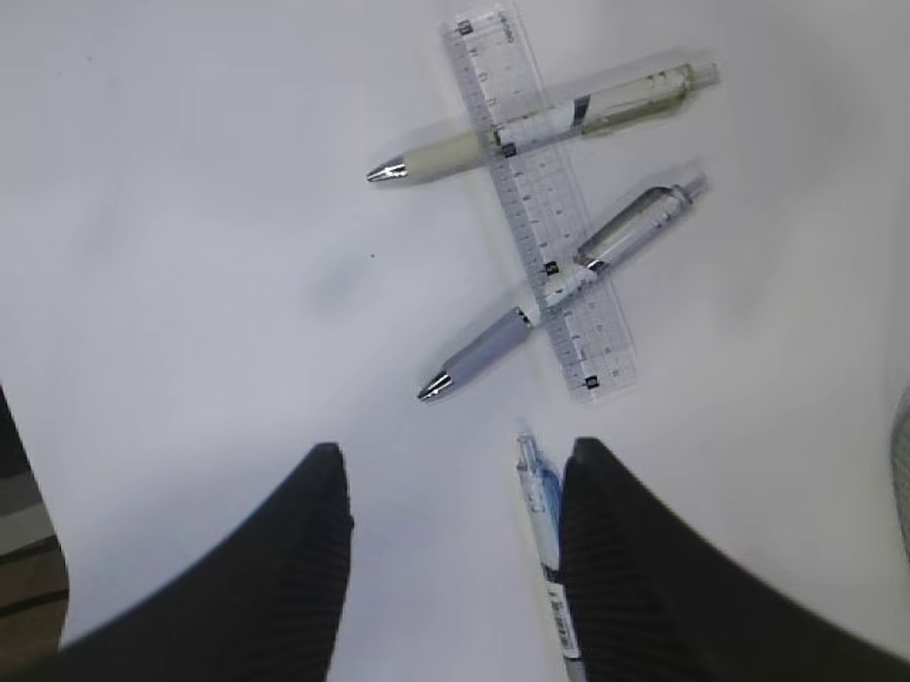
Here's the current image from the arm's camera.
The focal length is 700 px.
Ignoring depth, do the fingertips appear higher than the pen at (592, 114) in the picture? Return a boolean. false
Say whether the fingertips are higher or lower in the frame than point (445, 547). higher
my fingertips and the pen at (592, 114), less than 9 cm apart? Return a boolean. false
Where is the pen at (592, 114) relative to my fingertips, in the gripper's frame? right 6.1 cm / up 3.0 cm / forward 18.9 cm
